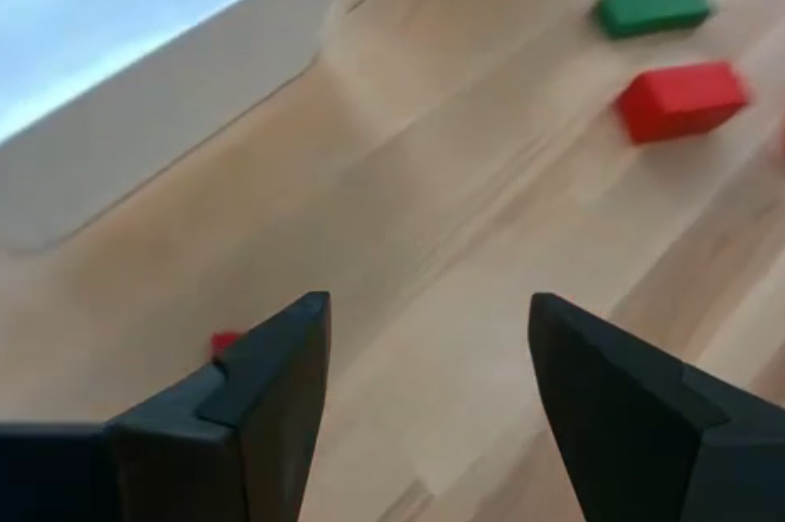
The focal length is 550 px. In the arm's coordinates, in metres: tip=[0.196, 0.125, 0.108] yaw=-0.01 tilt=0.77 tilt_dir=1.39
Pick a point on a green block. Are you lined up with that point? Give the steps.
Green block: at (667, 9)
Going straight down, the gripper lands at: (365, 391)
Offset right in the picture ≈ 0.179 m
Offset up in the picture ≈ 0.224 m
Picture right, in the arm's axes = (cos(yaw), sin(yaw)) = (cos(-0.01), sin(-0.01)) = (1.000, -0.010)
Picture up, in the arm's axes = (-sin(yaw), cos(yaw)) = (0.010, 1.000)
Move = offset right × picture right + offset up × picture up = 0.179 × (1.000, -0.010) + 0.224 × (0.010, 1.000) = (0.181, 0.222) m
Target = tip + move = (0.196, 0.125) + (0.181, 0.222) = (0.377, 0.347) m
Distance to move = √(0.181² + 0.222²) = 0.286 m
Lined up (within 0.02 m)? 0.286 ≥ 0.02, so no
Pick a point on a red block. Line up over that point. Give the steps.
Red block: at (679, 101)
Going straight down, the gripper lands at: (365, 391)
Offset right in the picture ≈ 0.158 m
Offset up in the picture ≈ 0.143 m
Picture right, in the arm's axes = (cos(yaw), sin(yaw)) = (cos(-0.01), sin(-0.01)) = (1.000, -0.010)
Picture up, in the arm's axes = (-sin(yaw), cos(yaw)) = (0.010, 1.000)
Move = offset right × picture right + offset up × picture up = 0.158 × (1.000, -0.010) + 0.143 × (0.010, 1.000) = (0.159, 0.141) m
Target = tip + move = (0.196, 0.125) + (0.159, 0.141) = (0.355, 0.266) m
Distance to move = √(0.159² + 0.141²) = 0.213 m
Lined up before the move (within 0.02 m)? 0.213 ≥ 0.02, so no
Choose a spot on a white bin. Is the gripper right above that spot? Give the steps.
White bin: at (66, 42)
Going straight down, the gripper lands at: (365, 391)
Offset right in the picture ≈ -0.148 m
Offset up in the picture ≈ 0.157 m
Picture right, in the arm's axes = (cos(yaw), sin(yaw)) = (cos(-0.01), sin(-0.01)) = (1.000, -0.010)
Picture up, in the arm's axes = (-sin(yaw), cos(yaw)) = (0.010, 1.000)
Move = offset right × picture right + offset up × picture up = -0.148 × (1.000, -0.010) + 0.157 × (0.010, 1.000) = (-0.146, 0.158) m
Target = tip + move = (0.196, 0.125) + (-0.146, 0.158) = (0.050, 0.283) m
Distance to move = √((-0.146)² + 0.158²) = 0.215 m
Lined up (within 0.02 m)? 0.215 ≥ 0.02, so no
